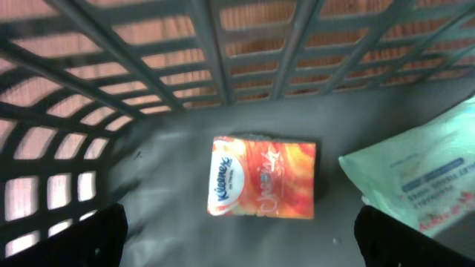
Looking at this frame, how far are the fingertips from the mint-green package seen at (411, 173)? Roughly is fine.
15 centimetres
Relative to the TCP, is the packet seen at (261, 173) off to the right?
yes
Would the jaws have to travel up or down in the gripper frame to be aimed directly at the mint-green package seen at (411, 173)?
down
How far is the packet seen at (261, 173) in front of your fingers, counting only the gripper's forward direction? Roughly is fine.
6 centimetres
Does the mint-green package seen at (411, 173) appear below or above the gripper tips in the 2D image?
above
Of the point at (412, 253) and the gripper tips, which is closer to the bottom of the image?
the point at (412, 253)
